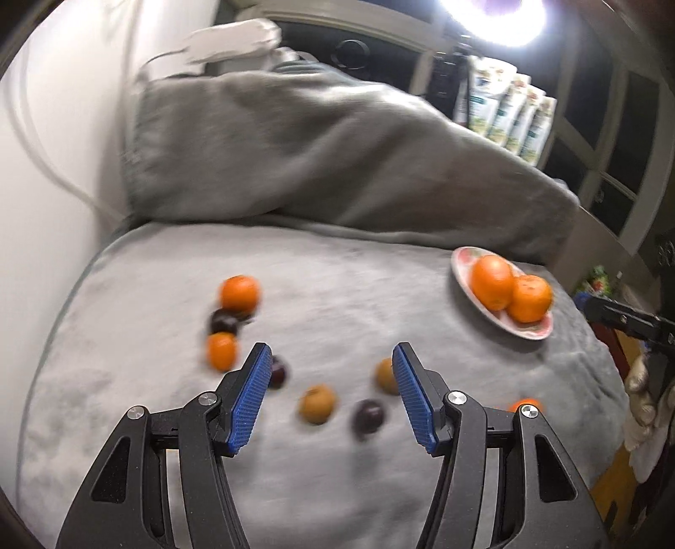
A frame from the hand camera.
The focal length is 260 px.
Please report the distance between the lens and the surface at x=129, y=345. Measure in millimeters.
That's 163 millimeters.
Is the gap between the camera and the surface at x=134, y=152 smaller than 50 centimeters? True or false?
true
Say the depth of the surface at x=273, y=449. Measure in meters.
Its depth is about 0.140 meters.
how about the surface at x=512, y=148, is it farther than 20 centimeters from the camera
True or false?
true
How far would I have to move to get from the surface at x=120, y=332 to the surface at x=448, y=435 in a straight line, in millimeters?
About 244 millimeters, straight-line.
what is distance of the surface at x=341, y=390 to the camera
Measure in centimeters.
The camera is 18.6 centimeters from the surface at x=341, y=390.
